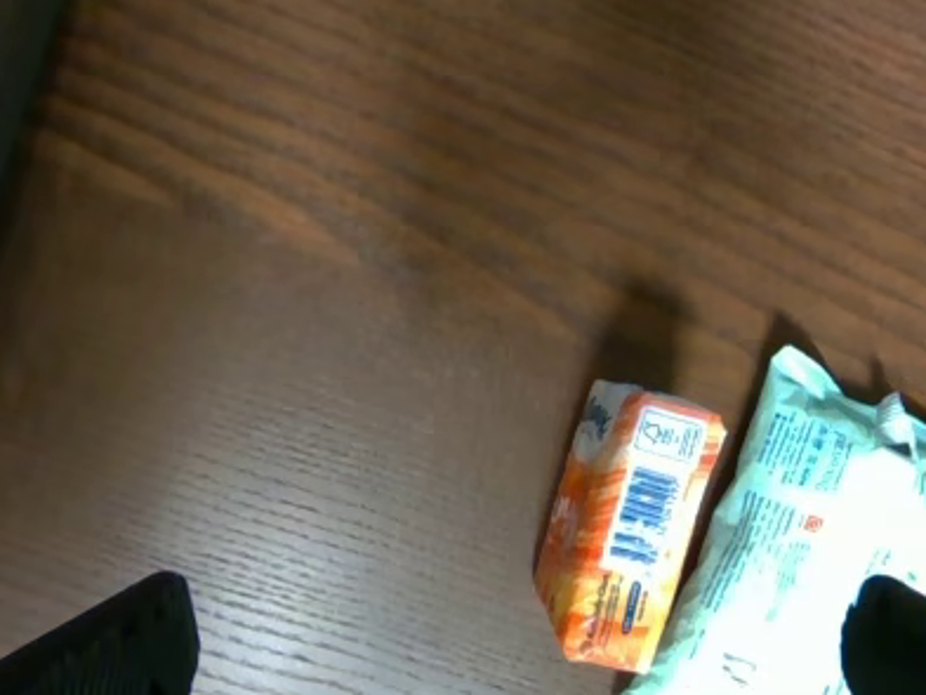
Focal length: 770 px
Input: What's the forward offset of the pale green pouch near 856,500 from the fingertips along the tool axis (centimetres)? Roughly is fine.
Output: 12
Input: left shift needed to align gripper with the pale green pouch near 856,500? (yes/no)
Output: No.
Input: How far forward, along the gripper's axis, is the small orange box near 646,441 from the tips of the jaws (centimetres)? Roughly is fine.
Output: 10
Input: Looking at the image, is the small orange box near 646,441 situated on the gripper's left or right?
Output: right
